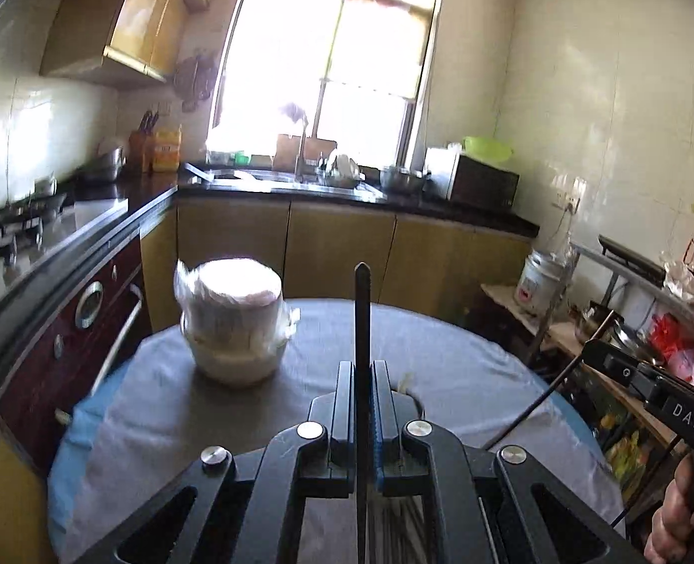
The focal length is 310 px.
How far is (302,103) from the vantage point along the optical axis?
1.471 metres

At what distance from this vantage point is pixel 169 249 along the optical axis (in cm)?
94.3

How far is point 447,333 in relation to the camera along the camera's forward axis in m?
0.688

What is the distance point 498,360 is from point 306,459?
25.68 inches

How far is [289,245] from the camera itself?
3.758 ft

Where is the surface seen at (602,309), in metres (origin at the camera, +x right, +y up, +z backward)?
(0.967, -0.095, -0.864)

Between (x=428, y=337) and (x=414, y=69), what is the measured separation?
1.649 m

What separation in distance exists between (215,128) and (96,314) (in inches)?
52.25

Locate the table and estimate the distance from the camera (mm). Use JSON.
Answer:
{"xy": [457, 353], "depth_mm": 621}

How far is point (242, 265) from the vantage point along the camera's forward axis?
0.463 metres

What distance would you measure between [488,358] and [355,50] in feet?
5.545

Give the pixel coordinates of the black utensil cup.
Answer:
(415, 398)

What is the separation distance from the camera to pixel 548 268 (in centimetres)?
106.0

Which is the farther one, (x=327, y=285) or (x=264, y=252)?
(x=327, y=285)

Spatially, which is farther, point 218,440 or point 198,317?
point 198,317

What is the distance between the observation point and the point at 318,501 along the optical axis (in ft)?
0.955

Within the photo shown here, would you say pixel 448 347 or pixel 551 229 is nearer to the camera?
pixel 448 347

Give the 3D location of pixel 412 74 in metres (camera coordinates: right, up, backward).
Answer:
(0.379, 1.249, -1.508)

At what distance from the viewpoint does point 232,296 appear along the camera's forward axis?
385 mm
